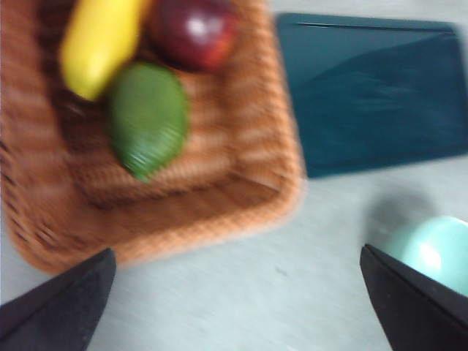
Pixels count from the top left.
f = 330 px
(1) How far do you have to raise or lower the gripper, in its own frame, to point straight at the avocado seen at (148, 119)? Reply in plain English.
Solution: The up/down move of the end effector in its own frame that lines it up with the avocado seen at (148, 119) is 2.7 cm up.
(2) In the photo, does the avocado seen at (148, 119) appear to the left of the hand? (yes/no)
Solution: yes
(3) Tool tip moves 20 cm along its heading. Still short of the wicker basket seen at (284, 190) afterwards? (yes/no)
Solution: no
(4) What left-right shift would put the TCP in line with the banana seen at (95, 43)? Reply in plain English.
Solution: Looks like 10.2 cm to the left.
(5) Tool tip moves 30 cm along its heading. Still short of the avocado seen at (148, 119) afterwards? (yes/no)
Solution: no
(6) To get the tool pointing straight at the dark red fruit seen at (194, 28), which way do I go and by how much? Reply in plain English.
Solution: 3.3 cm to the left and 8.6 cm up to line up with the dark red fruit seen at (194, 28).
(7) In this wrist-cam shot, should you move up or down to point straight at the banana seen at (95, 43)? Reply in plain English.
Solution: In the picture, up.
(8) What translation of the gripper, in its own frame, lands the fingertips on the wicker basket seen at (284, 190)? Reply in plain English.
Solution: Using the gripper's own axes, the move from the fingertips to the wicker basket seen at (284, 190) is 3.4 cm to the right, 3.0 cm down and 13.1 cm forward.
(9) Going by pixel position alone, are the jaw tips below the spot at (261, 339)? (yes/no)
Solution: No.
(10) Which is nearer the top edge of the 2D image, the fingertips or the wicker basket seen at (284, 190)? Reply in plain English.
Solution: The wicker basket seen at (284, 190) is nearer the top of the 2D image than the fingertips.
